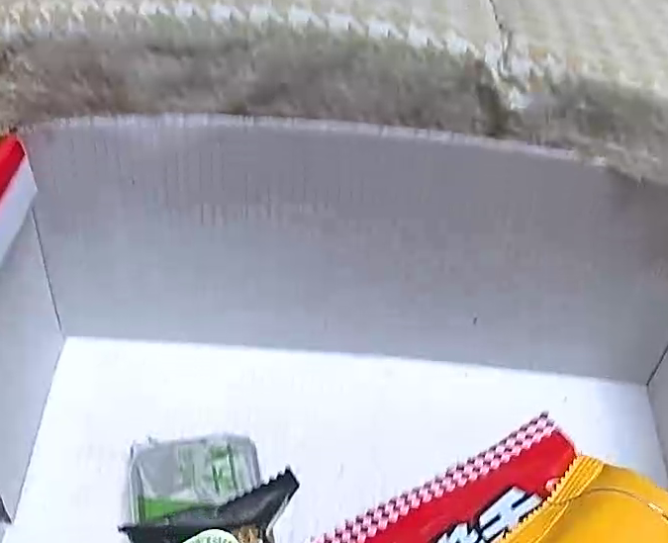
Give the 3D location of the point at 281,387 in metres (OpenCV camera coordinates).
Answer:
(-0.022, 0.048, 0.302)

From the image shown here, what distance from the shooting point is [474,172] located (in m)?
0.264

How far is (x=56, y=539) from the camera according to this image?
239 mm

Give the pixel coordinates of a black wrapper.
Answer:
(215, 518)

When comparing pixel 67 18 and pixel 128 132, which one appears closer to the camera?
pixel 128 132

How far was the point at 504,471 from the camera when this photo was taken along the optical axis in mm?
216

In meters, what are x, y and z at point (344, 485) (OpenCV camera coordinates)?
(0.005, 0.079, 0.270)

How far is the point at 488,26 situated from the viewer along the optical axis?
0.834 m

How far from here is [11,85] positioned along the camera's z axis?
86.2 centimetres

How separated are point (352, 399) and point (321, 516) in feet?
0.189

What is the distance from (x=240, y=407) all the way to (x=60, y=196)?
11.0cm

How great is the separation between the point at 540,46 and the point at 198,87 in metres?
0.399

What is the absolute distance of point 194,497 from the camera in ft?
0.767

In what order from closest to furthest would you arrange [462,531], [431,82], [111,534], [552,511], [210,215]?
[552,511] < [462,531] < [111,534] < [210,215] < [431,82]

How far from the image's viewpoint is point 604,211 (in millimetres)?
269

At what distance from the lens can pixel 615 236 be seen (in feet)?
0.903

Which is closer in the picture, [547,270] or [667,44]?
[547,270]

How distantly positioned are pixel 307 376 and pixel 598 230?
134mm

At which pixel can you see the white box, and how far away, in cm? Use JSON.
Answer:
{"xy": [353, 241], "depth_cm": 28.3}

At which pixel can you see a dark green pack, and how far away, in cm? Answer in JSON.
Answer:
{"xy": [195, 474], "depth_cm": 24.2}
